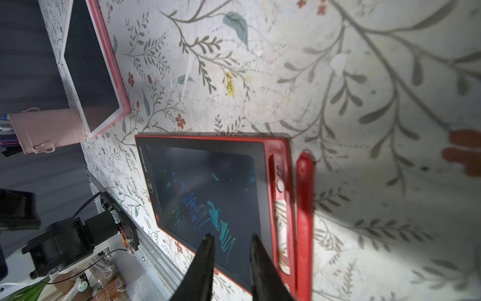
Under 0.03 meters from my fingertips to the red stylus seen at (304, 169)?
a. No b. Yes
a. No
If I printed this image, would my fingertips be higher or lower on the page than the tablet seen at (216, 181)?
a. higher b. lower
b. lower
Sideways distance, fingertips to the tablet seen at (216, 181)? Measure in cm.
left 1.6 centimeters
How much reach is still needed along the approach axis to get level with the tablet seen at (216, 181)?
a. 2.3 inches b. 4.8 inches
a. 2.3 inches
